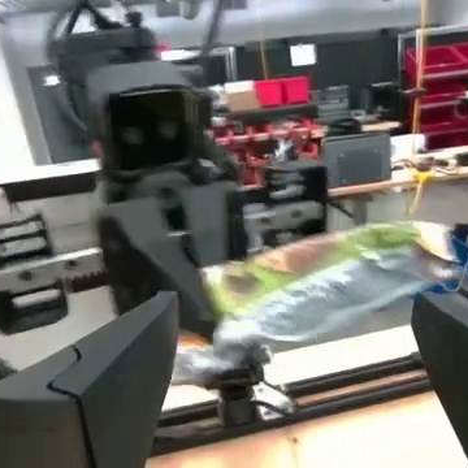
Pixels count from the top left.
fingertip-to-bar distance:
28 millimetres
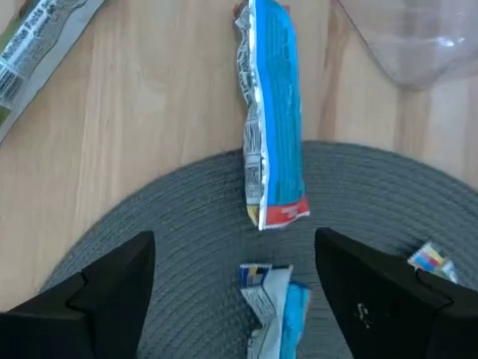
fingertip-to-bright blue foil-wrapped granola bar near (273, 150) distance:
76 millimetres
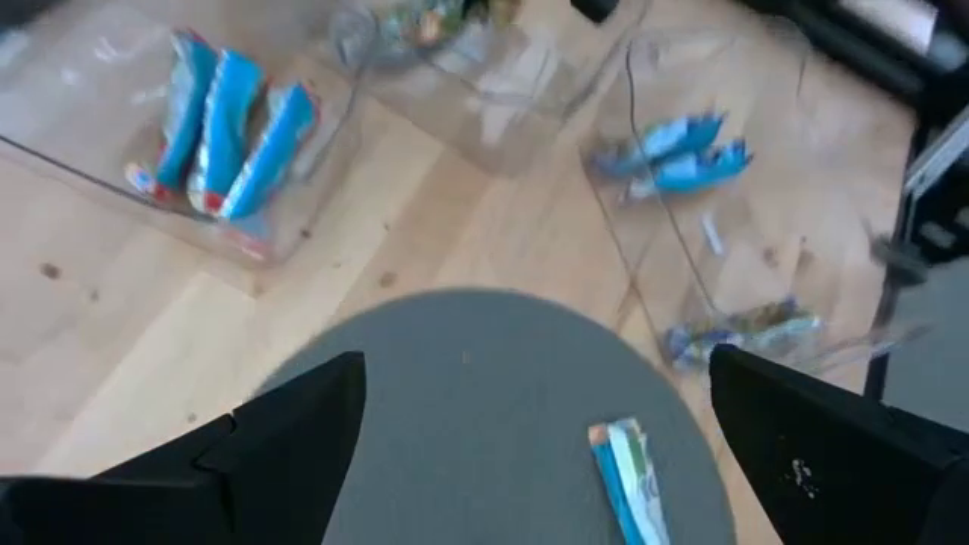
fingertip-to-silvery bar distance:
274 millimetres
